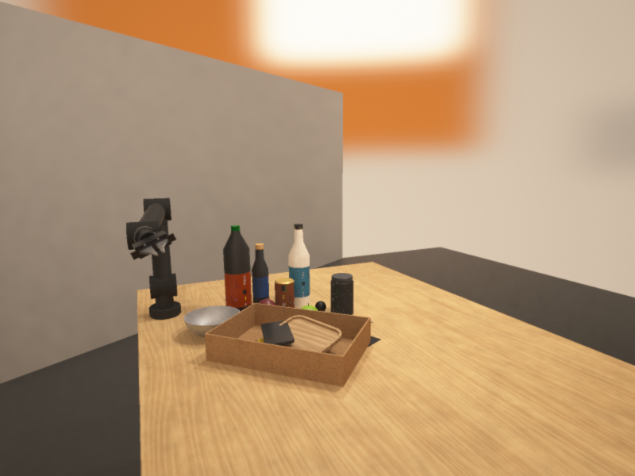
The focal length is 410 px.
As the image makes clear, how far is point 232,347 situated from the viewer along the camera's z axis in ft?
3.417

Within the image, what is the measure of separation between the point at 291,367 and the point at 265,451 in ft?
0.868

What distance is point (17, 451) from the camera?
2.118 m

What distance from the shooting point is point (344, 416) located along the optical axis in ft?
2.736

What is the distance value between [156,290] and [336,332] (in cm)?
64.5

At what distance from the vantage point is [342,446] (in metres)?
0.747

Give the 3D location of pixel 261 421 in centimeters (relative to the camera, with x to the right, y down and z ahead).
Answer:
(-11.3, 37.0, 82.1)

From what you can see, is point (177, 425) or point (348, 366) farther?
point (348, 366)

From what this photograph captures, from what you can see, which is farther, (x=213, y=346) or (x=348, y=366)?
(x=213, y=346)

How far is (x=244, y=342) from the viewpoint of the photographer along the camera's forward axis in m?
1.025

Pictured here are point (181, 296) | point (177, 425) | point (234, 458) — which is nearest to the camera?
point (234, 458)

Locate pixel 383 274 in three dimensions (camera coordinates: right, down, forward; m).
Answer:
(0.310, 0.173, 1.908)

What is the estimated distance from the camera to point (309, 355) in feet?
3.159

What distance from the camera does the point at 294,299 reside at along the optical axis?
4.825ft

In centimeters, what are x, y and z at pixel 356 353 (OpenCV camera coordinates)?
(10.1, 29.5, 104.4)

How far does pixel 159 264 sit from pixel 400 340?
824 millimetres

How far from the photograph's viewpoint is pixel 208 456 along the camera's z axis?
724mm

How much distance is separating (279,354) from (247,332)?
0.286 m

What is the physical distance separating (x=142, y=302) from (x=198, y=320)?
0.384 m

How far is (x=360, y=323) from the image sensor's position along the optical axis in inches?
46.47

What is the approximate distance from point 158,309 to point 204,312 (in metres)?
0.177

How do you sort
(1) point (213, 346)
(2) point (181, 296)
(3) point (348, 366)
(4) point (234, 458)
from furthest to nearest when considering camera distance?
(2) point (181, 296)
(1) point (213, 346)
(3) point (348, 366)
(4) point (234, 458)

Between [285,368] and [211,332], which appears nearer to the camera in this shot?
[285,368]
